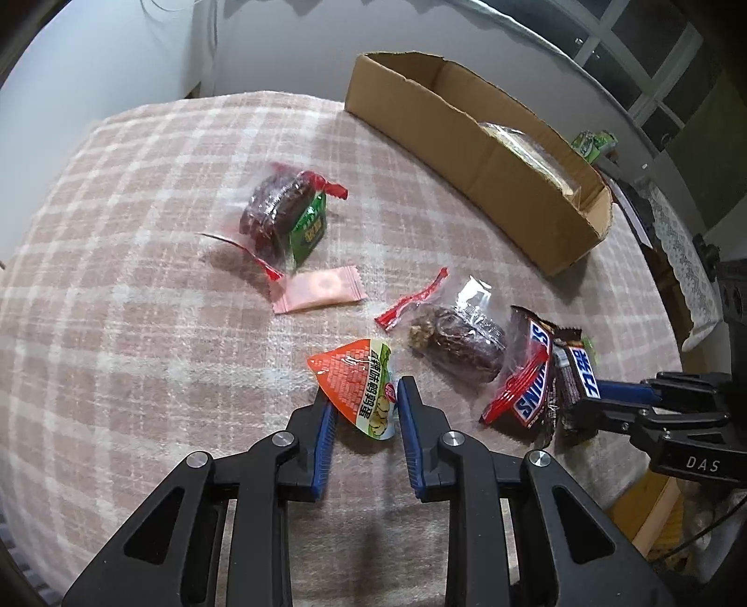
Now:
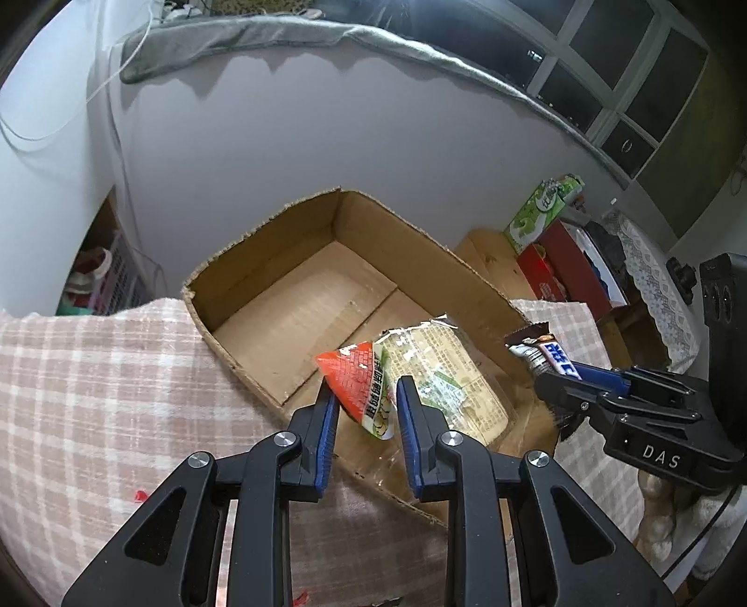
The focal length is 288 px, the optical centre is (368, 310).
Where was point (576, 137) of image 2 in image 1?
[610, 98]
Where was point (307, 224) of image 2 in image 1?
[420, 72]
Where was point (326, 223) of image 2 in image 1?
[428, 81]
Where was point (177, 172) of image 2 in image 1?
[266, 74]
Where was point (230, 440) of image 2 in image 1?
[368, 156]
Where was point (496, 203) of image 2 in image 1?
hidden
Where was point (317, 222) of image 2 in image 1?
[424, 75]
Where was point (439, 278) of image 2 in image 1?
[510, 119]
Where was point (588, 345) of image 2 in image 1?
[622, 230]
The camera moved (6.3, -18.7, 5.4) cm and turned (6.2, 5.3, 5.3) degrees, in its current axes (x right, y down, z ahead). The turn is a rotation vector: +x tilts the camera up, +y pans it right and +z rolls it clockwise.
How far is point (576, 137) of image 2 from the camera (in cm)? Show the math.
Match in image 1: (610, 98)
Lens distortion: too large to triangulate
Depth: about 53.6 cm
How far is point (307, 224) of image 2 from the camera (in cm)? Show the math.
Match in image 1: (420, 72)
Lens distortion: too large to triangulate
Depth: about 23.1 cm
